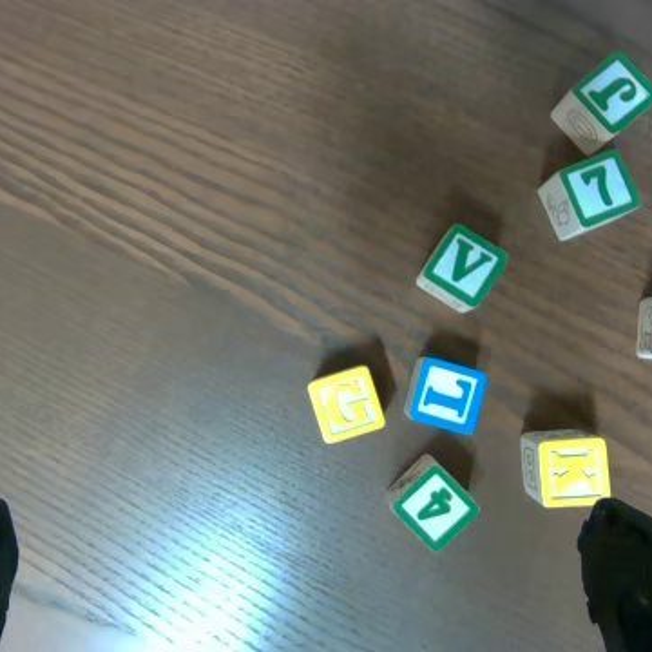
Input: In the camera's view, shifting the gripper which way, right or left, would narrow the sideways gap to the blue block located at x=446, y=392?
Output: right
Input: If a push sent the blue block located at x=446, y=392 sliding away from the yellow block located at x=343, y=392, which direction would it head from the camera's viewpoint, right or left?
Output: right
